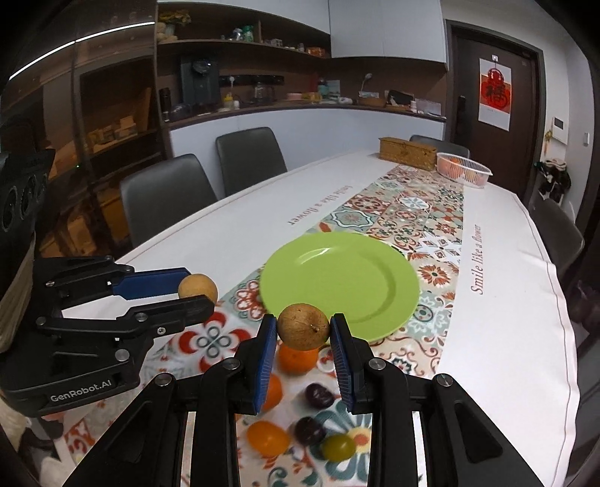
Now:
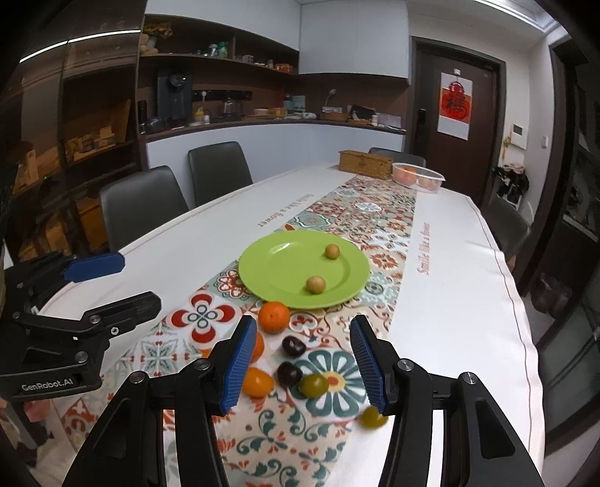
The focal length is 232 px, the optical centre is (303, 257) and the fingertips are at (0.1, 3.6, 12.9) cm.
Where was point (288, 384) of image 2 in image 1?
[308, 442]
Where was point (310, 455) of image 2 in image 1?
out of view
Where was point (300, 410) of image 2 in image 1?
[318, 472]
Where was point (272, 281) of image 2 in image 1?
[301, 300]
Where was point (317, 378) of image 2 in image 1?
[343, 440]
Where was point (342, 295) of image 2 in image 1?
[387, 326]
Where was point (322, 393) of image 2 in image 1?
[347, 458]
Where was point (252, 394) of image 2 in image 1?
[263, 452]
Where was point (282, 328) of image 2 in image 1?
[308, 369]
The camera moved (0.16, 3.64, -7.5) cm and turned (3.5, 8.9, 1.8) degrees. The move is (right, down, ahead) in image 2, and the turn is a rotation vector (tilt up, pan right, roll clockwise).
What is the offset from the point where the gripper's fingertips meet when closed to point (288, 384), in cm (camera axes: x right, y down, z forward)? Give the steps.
In image 1: (308, 442)
Lens distortion: too large to triangulate
Depth ≈ 21.4 cm
Right of the camera ≈ -1.5 cm
Down from the camera ≈ 13.1 cm
From the fingertips = (right, down, depth) - fingertips = (-1.5, 13.1, 21.4) - (0.1, 3.6, 12.9) = (-1.6, 9.5, 8.5) cm
Between the fingers? no
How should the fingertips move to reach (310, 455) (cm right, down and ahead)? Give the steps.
In image 1: out of view, so can't triangulate
Depth ≈ 15.7 cm
Right of the camera ≈ 0.7 cm
Down from the camera ≈ 18.4 cm
From the fingertips = (right, down, depth) - fingertips = (0.7, 18.4, 15.7) - (0.1, 3.6, 12.9) = (0.6, 14.8, 2.8) cm
Between the fingers? no
